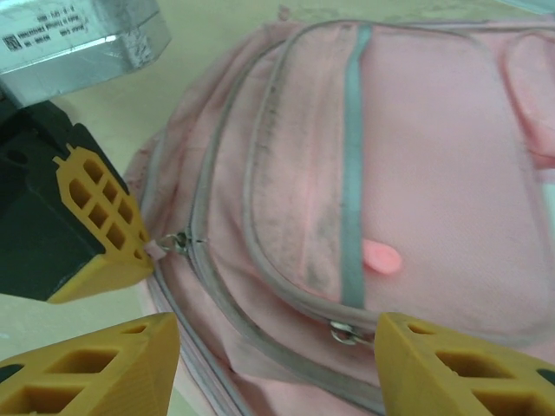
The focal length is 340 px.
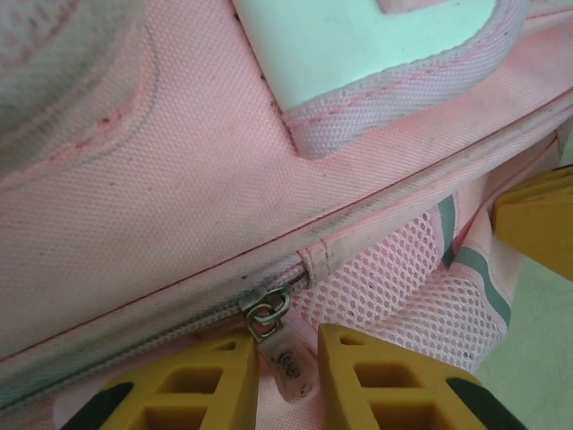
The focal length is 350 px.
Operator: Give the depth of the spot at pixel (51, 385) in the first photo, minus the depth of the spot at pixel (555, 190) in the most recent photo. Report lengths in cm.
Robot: -5 cm.
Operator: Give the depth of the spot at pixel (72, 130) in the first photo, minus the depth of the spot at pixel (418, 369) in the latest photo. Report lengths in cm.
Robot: 8 cm.
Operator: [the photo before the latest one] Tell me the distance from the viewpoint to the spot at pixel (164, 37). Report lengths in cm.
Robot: 10 cm.
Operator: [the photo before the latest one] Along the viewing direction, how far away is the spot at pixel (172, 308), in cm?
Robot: 17 cm.
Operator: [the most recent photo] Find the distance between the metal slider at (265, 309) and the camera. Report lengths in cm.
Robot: 8 cm.
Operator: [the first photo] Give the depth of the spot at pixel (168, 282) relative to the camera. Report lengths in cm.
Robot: 18 cm.
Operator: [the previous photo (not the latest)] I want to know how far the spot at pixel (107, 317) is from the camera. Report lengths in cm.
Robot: 24 cm.
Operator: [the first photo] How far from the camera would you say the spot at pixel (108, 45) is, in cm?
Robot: 8 cm.
